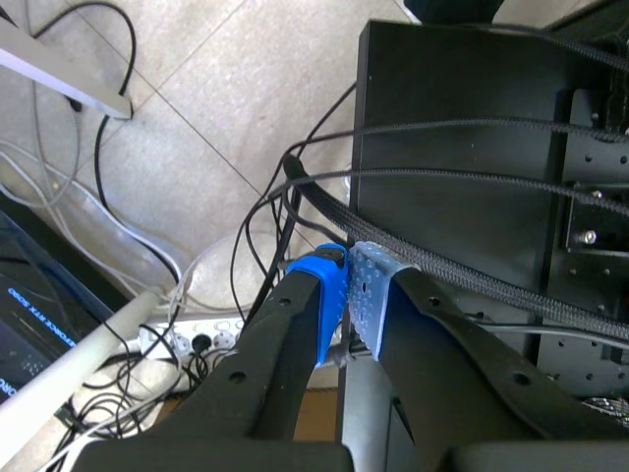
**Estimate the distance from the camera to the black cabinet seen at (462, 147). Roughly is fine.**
28 cm

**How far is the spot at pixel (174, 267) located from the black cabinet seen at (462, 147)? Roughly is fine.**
63 cm

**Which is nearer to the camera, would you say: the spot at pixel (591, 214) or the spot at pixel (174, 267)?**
the spot at pixel (591, 214)

